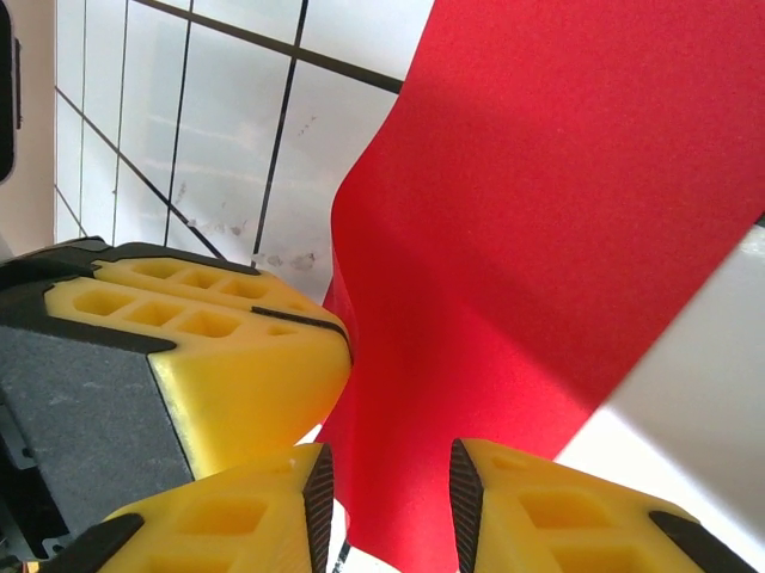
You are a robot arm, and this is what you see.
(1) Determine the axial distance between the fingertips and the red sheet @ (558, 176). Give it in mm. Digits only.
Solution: 40
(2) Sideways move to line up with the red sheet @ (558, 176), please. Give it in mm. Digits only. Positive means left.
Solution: -38
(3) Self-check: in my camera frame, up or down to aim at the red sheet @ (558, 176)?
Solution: up
